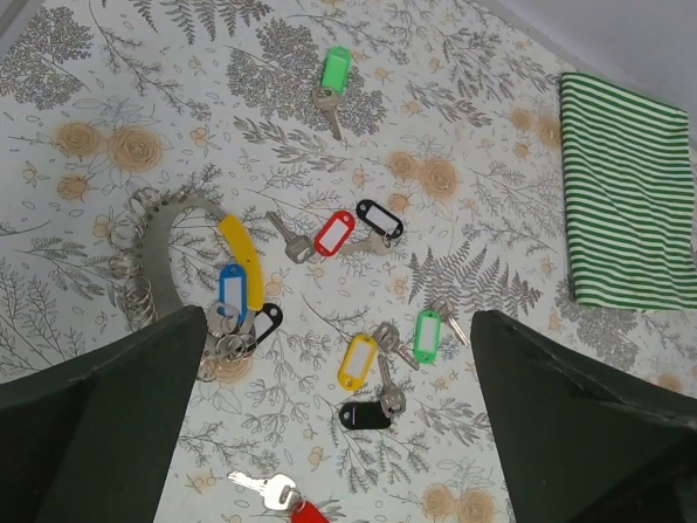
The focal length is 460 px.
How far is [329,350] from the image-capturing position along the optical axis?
38.5 centimetres

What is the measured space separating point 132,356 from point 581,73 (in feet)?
1.98

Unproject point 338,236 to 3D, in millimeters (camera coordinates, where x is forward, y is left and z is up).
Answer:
(404, 9, 22)

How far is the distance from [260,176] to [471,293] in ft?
0.75

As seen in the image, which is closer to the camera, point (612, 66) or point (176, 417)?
point (176, 417)

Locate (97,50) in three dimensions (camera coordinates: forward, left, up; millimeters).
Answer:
(364, 203, 170)

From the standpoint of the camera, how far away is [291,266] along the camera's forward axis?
0.39m

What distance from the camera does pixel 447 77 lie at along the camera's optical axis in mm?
486

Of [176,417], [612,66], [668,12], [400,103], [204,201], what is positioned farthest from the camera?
[612,66]

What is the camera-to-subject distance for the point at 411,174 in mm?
446

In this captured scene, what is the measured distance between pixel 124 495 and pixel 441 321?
35.6cm

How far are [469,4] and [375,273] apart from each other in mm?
343

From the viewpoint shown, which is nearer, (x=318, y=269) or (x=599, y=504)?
(x=599, y=504)

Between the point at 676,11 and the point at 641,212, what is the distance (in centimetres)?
21.9

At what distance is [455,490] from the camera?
1.317 feet

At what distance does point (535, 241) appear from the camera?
1.594ft

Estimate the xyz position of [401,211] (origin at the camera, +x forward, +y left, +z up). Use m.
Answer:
(0.435, -0.051, 0.048)

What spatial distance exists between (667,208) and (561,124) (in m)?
0.17

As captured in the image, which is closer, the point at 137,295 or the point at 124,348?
the point at 124,348

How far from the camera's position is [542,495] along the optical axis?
9.9 cm

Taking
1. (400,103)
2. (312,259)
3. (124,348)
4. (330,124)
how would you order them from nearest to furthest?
(124,348) < (312,259) < (330,124) < (400,103)

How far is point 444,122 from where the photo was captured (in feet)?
1.55

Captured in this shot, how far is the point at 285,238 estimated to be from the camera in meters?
0.39
